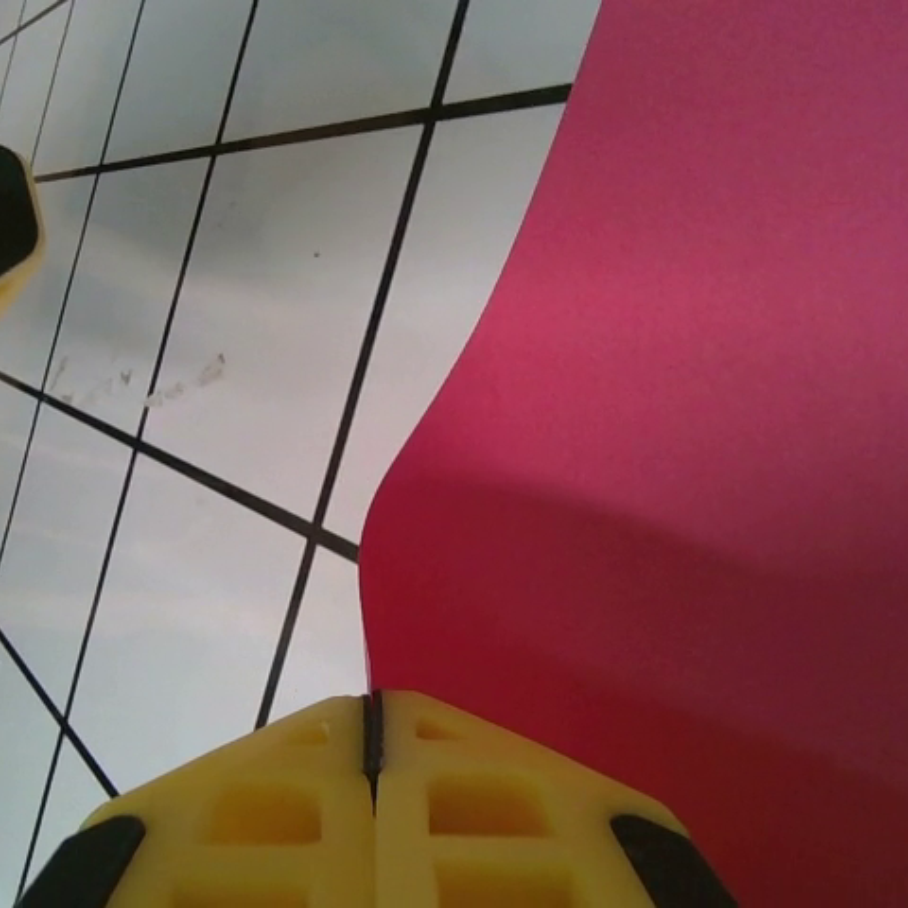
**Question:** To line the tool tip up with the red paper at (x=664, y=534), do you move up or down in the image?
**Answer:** Up

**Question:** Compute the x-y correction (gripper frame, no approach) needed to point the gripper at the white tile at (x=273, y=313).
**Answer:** Left 2.6cm, up 1.8cm

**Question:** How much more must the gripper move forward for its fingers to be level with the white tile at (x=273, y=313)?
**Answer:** Approx. 13.3cm

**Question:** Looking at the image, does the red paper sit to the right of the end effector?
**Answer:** Yep

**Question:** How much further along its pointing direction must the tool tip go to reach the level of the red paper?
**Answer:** Approx. 2.8cm

